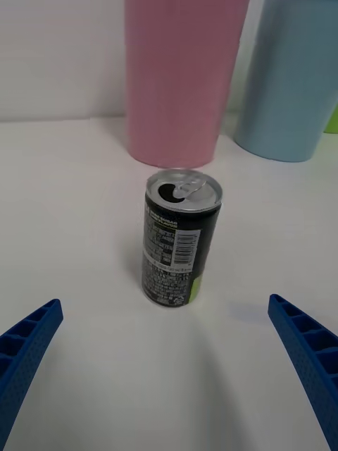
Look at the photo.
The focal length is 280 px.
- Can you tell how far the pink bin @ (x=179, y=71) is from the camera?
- 33.7 centimeters
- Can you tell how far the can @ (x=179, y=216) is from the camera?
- 17.1 centimeters
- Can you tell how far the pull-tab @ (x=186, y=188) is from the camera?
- 19.2 centimeters
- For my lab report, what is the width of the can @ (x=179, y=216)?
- 4.8 centimeters
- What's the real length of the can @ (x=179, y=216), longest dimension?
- 11.1 centimeters
